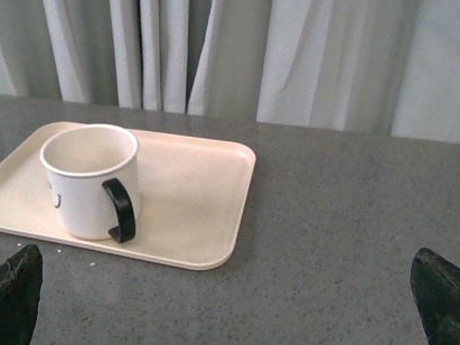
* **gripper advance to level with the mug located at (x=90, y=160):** 33cm
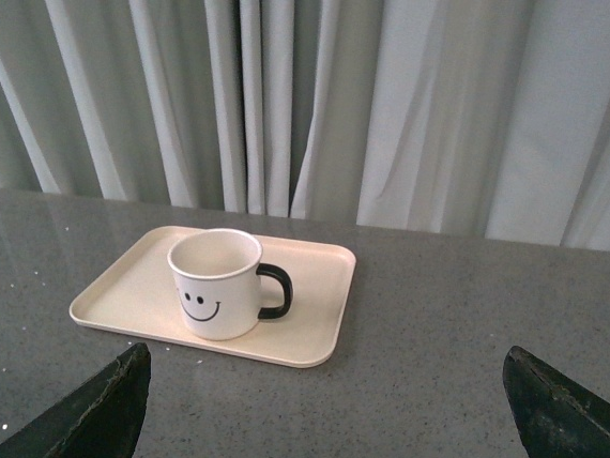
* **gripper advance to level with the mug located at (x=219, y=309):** 26cm
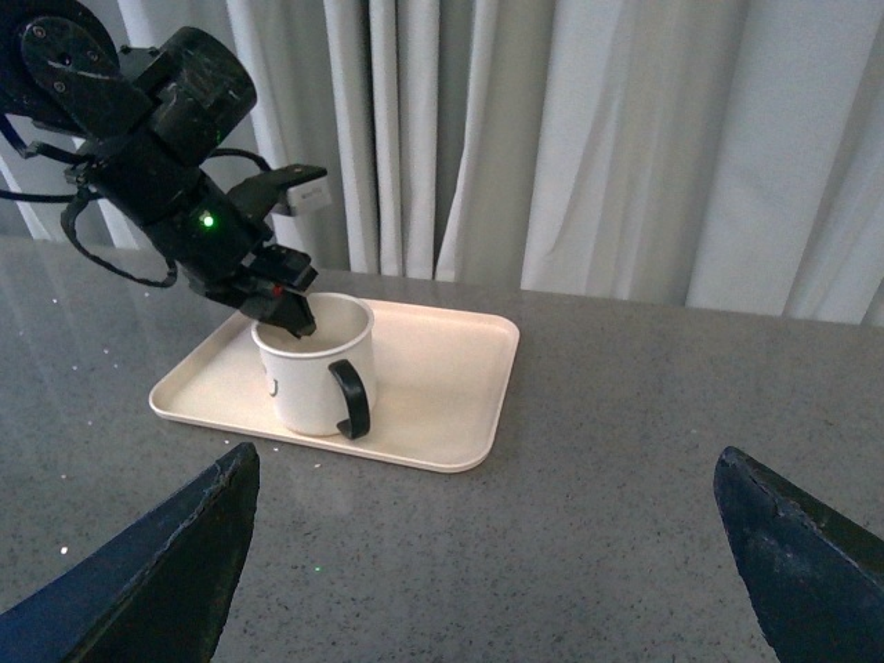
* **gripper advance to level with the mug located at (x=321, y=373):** 26cm
